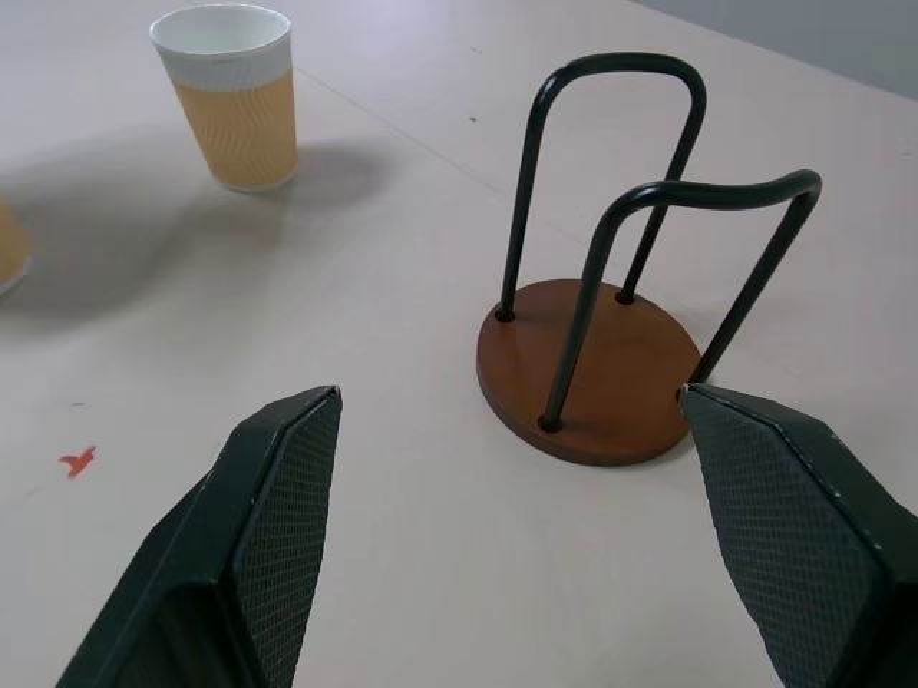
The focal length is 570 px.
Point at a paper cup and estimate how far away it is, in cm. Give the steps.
Location: (240, 135)
Edges: (180, 100), (293, 94)
Span in the image = √((293 − 180)² + (100 − 94)²) = 113 px
Real span ≈ 6.2 cm
Distance from the camera = focal length × real span ÷ span in the image = 570 × 6.2 ÷ 113 = 31.3 cm
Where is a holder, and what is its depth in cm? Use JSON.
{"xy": [610, 414], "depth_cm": 23.7}
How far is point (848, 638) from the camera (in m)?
0.061
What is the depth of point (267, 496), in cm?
6.6
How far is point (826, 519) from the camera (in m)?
0.065
